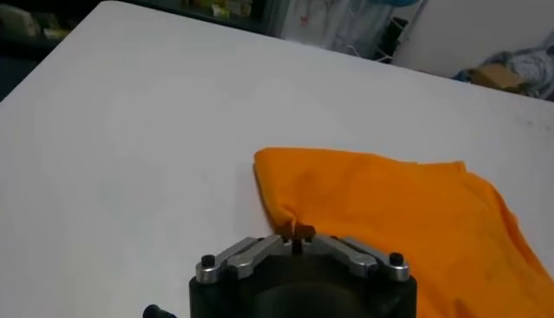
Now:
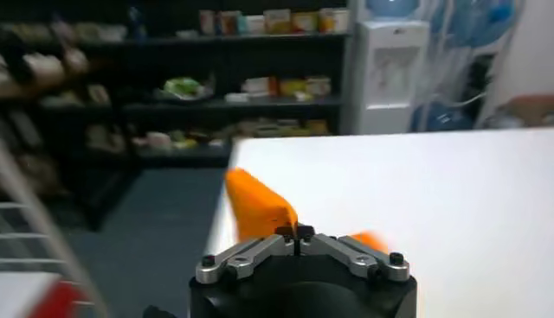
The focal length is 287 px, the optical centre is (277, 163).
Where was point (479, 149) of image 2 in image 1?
[374, 75]
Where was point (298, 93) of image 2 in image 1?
[214, 7]
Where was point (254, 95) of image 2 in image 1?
out of view
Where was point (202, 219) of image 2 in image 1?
hidden
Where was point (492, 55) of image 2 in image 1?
[404, 23]
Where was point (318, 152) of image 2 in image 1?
[206, 38]
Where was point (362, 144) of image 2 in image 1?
[260, 43]
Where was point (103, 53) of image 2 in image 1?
out of view
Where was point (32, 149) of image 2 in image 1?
out of view
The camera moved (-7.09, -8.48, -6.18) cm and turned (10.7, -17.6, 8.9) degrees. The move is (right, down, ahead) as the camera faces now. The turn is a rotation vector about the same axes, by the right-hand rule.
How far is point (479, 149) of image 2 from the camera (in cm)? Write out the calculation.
Same point in image 1: (374, 75)
Lens distortion: small
With the camera's turn undone = (374, 75) rotated by (-10.7, 17.6, -8.9) degrees = (466, 99)
Parallax in y = 99 − 149 = -50 px
Pixels from centre = 99 − 163 = -64 px
Depth = (focal length × move down − pixels from centre × move ahead) / parallax = (287 × (-8.48) − (-64) × (-6.18)) / (-50) = (-2433.76 − 395.52) / (-50) = -2829.28 / (-50) = 56.6 cm
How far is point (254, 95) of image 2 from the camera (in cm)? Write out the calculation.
Same point in image 1: out of view, so can't triangulate
Depth ≈ 180.6 cm
